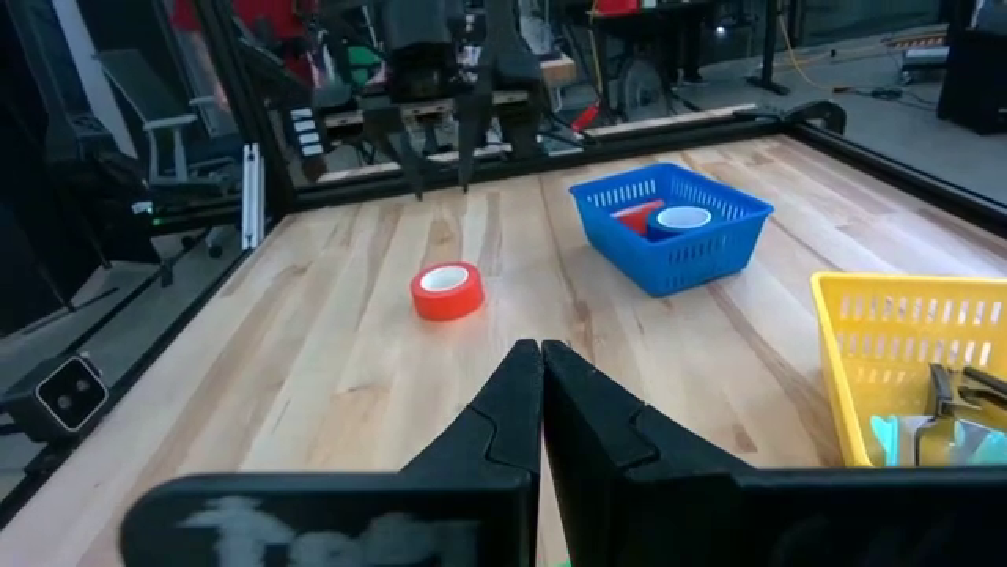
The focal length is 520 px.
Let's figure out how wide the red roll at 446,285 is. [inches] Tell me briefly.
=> 2.3 inches
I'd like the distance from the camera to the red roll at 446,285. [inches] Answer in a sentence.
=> The camera is 17.6 inches from the red roll at 446,285.
